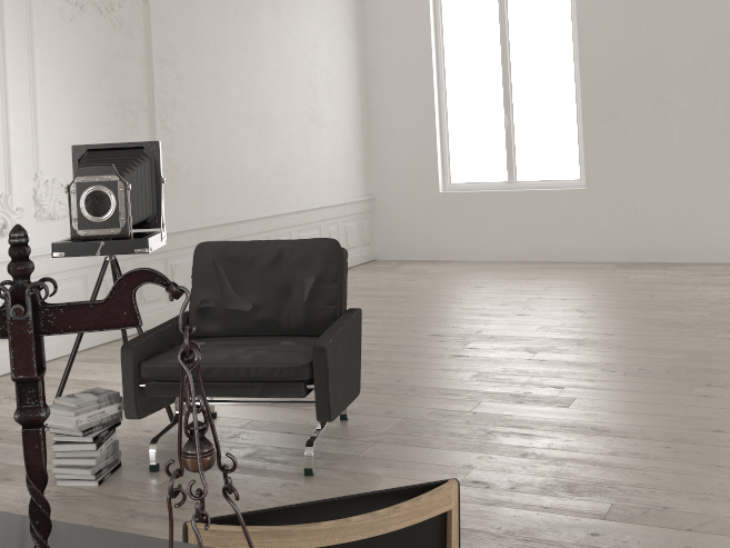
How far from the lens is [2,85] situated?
6.54 m

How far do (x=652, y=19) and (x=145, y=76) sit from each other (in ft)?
19.0

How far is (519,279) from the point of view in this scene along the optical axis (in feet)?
33.5

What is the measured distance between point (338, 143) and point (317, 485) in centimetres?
751

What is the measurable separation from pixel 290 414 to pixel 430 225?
6878 millimetres

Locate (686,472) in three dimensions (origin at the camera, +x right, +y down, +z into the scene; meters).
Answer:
(1.34, 0.82, 4.37)

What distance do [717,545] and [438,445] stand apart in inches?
58.8

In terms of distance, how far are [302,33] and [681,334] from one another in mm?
5407

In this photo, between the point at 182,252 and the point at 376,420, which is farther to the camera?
the point at 182,252

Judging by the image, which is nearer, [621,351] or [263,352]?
[263,352]

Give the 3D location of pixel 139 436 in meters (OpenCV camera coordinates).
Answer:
(-1.16, 0.83, 5.15)

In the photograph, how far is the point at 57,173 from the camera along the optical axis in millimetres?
7098

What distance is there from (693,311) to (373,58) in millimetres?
5599

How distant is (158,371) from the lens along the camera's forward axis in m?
4.46

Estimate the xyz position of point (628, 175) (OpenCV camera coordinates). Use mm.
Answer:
(2918, -1108, 11085)

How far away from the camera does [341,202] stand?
11459 millimetres

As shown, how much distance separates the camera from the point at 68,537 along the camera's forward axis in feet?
4.84

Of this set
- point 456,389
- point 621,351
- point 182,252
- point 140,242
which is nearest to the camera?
point 140,242

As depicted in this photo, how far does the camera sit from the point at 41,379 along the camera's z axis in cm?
105

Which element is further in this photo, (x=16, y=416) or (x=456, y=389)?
(x=456, y=389)

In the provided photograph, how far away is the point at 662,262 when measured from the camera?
11.0 m

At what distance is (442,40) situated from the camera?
1187 cm

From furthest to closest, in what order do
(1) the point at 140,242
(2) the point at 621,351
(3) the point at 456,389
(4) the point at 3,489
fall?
1. (2) the point at 621,351
2. (3) the point at 456,389
3. (1) the point at 140,242
4. (4) the point at 3,489
